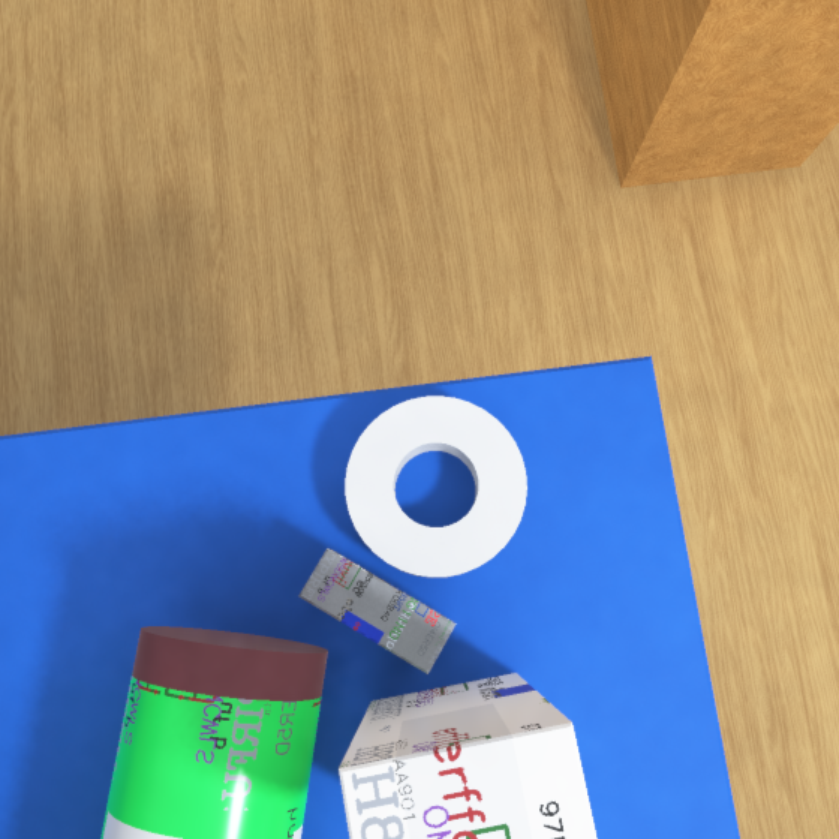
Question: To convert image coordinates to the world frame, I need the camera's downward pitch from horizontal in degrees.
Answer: 79 degrees

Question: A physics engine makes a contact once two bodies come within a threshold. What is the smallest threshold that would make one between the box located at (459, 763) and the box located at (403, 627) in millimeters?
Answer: 8 mm

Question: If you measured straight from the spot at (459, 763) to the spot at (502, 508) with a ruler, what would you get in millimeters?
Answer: 131 mm

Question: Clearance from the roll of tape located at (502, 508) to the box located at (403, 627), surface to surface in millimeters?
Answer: 6 mm

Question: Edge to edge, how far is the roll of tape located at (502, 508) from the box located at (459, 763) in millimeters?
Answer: 40 mm

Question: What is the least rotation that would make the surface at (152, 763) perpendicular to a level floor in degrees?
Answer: 66 degrees

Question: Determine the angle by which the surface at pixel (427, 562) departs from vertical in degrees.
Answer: 90 degrees

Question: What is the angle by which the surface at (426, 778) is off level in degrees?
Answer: 0 degrees

